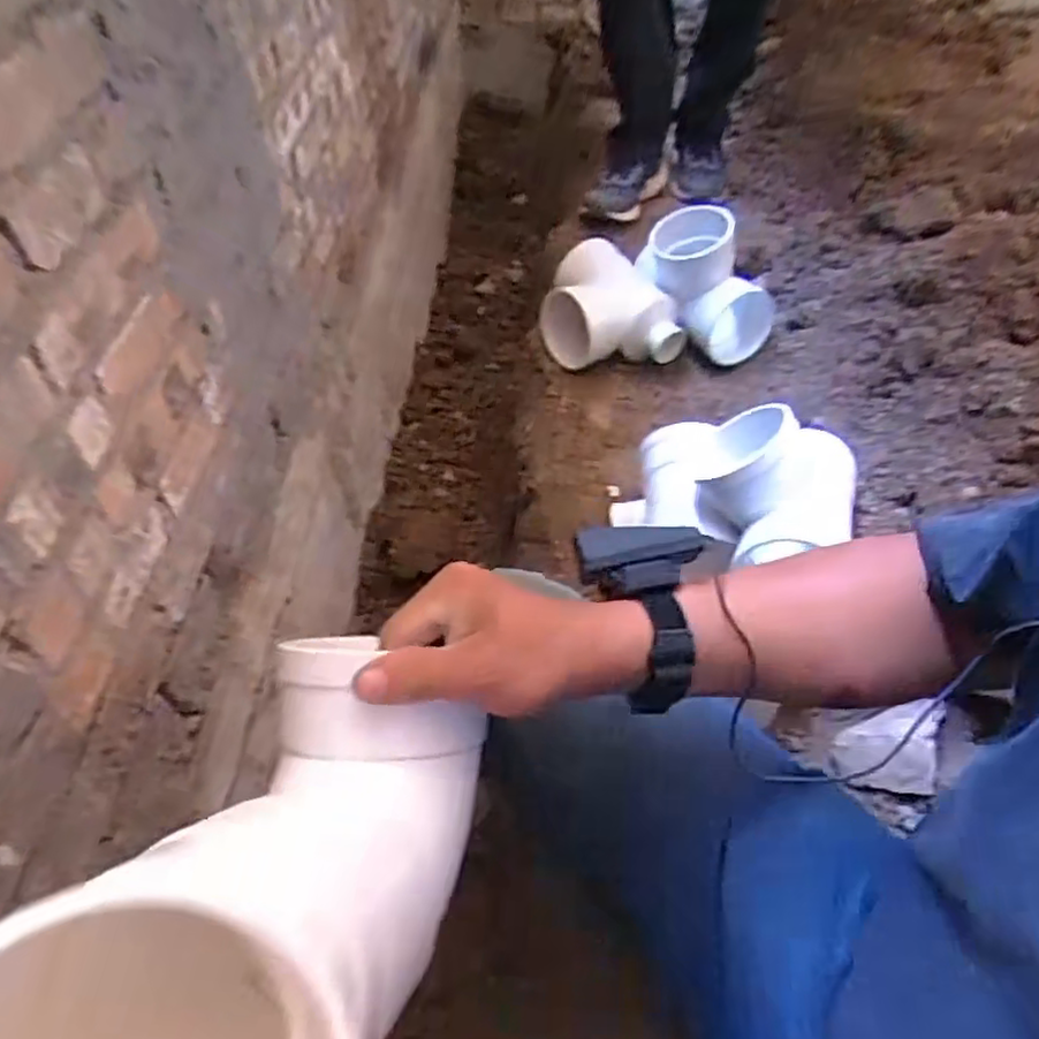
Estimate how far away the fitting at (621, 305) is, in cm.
116.2
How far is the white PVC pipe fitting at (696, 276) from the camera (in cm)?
115.3
